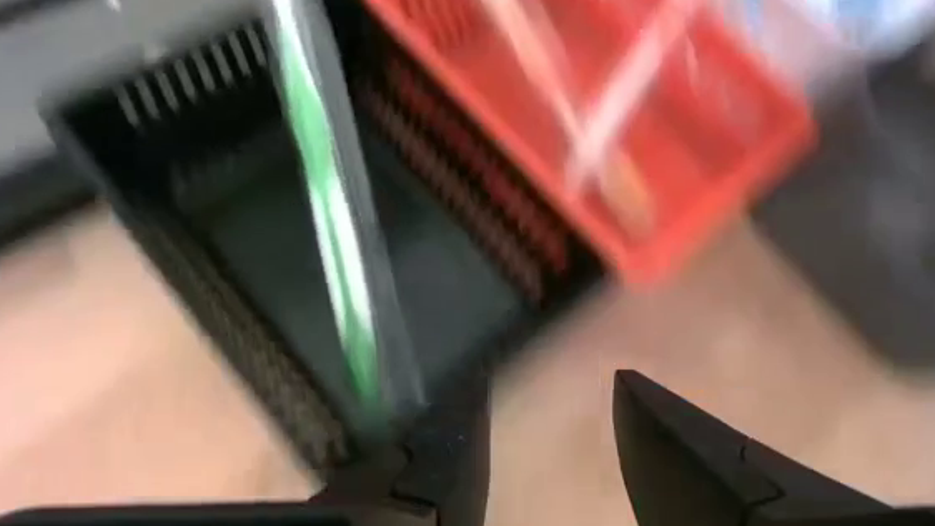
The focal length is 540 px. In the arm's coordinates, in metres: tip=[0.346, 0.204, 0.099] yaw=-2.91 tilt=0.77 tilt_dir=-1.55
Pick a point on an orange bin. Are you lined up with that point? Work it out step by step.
Orange bin: pixel (717, 132)
Spot straight below the gripper: (472, 450)
Offset right in the image ≈ 0.102 m
Offset up in the image ≈ 0.134 m
Image right, in the arm's axes = (cos(yaw), sin(yaw)) = (cos(-2.91), sin(-2.91)) = (-0.973, -0.230)
Image up, in the arm's axes = (-sin(yaw), cos(yaw)) = (0.230, -0.973)
Move = offset right · image right + offset up · image up = 0.102 · (-0.973, -0.230) + 0.134 · (0.230, -0.973) = (-0.068, -0.154) m
Goal = tip + move = (0.346, 0.204) + (-0.068, -0.154) = (0.278, 0.050) m
Length of the move = √((-0.068)² + (-0.154)²) = 0.168 m
Lined up (within 0.02 m)? 0.168 ≥ 0.02, so no
